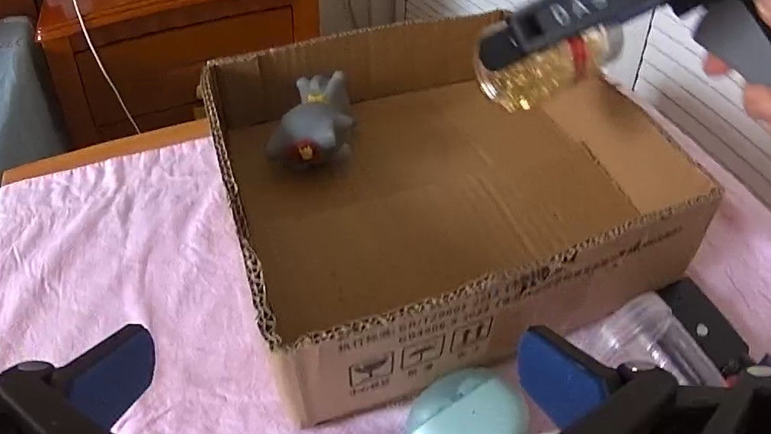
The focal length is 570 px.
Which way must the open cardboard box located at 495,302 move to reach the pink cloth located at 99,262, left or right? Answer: left
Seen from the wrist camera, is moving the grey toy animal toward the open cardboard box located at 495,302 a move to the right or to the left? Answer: right
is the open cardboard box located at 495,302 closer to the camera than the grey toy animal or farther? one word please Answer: closer
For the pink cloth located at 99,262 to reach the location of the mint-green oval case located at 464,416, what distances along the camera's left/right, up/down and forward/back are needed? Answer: right: 21.0 cm; down: 5.7 cm; back: 10.3 cm
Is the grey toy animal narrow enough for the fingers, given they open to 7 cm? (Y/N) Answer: Y
